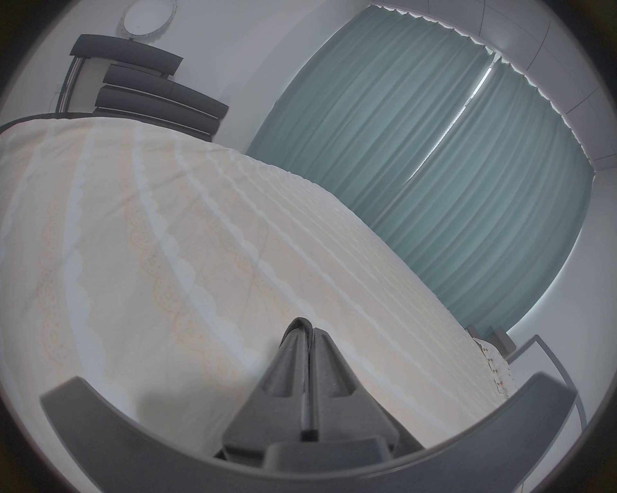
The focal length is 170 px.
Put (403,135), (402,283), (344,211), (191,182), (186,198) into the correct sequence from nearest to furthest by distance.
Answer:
(186,198) → (191,182) → (402,283) → (344,211) → (403,135)

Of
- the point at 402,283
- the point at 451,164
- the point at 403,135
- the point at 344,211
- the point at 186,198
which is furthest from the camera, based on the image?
the point at 403,135

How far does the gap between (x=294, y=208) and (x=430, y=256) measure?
4.142 feet

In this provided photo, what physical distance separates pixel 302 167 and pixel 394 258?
4.030 ft

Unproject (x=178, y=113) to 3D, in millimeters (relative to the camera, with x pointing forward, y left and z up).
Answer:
(968, 1126, 1152)

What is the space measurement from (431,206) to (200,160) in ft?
4.651

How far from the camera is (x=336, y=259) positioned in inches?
11.52

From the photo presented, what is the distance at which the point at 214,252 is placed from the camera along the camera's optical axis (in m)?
0.139

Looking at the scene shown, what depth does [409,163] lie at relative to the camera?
110.1 cm

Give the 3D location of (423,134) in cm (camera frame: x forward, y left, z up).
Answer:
(100.1, -92.0, 88.6)

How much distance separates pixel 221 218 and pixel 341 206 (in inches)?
31.81

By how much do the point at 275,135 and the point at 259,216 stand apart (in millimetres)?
1834

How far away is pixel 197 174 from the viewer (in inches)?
8.53

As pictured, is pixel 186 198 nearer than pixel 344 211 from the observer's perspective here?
Yes

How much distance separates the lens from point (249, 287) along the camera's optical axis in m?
0.136

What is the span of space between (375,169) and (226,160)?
124.6 centimetres

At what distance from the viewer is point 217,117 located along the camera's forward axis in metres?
1.280

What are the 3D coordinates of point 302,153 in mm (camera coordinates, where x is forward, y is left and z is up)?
(1517, 48, 916)

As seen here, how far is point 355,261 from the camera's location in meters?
0.349

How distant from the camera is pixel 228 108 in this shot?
4.249ft

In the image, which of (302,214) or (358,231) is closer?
(302,214)

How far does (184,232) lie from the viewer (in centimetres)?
13.1

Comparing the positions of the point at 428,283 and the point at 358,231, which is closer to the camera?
the point at 358,231
